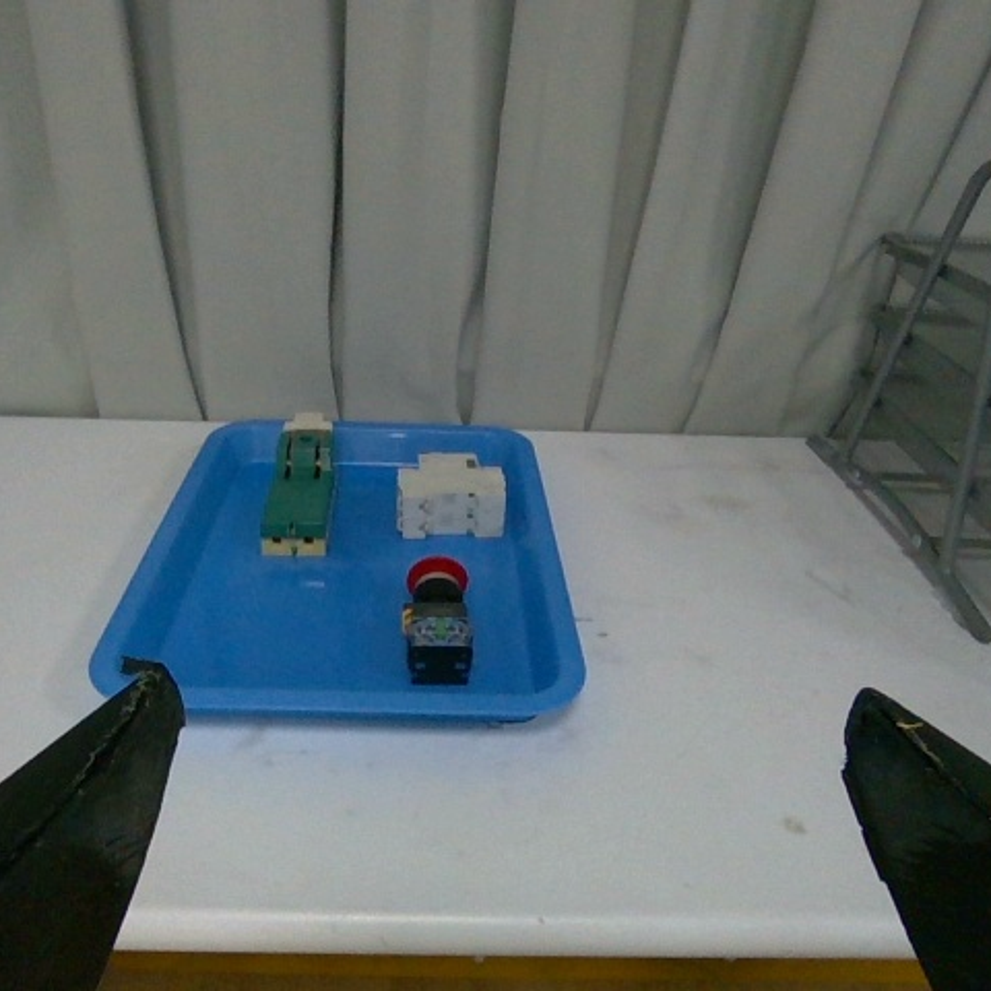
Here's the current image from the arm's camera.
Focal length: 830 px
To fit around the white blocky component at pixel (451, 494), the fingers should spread 7.3 cm.
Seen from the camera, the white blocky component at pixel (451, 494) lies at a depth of 56.7 cm.
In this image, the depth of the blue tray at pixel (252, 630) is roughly 49.5 cm.
